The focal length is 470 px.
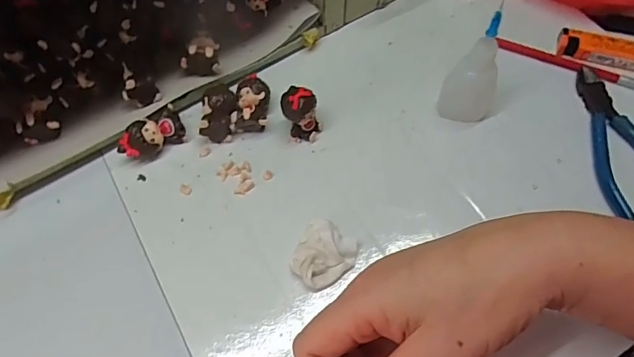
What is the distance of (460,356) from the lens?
197 millimetres

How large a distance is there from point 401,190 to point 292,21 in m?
0.154

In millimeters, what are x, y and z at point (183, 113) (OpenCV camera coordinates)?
(-99, -48, 343)

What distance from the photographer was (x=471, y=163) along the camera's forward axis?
1.063ft

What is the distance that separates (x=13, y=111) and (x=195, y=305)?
0.569ft

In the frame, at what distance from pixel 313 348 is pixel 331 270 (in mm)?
74

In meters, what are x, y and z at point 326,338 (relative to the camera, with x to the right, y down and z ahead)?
(0.004, 0.073, 0.213)

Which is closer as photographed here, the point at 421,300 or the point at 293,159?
the point at 421,300

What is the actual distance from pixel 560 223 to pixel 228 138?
22.0 centimetres

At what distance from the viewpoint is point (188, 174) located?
1.061ft

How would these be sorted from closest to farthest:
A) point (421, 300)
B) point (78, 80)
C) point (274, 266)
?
1. point (421, 300)
2. point (274, 266)
3. point (78, 80)

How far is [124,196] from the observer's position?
1.034 feet

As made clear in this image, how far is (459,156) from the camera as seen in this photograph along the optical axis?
326mm

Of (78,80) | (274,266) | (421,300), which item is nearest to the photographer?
(421,300)

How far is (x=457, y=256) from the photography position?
20.0 centimetres

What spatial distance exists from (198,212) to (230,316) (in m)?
0.072

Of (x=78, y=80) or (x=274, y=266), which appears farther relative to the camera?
(x=78, y=80)

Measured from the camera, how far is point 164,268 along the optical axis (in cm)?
29.2

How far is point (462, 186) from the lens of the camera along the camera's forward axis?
12.41 inches

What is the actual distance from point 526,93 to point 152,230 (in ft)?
0.932

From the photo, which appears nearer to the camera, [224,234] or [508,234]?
[508,234]

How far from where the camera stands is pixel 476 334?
0.194m

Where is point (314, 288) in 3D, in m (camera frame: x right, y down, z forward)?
(-0.002, 0.066, 0.280)
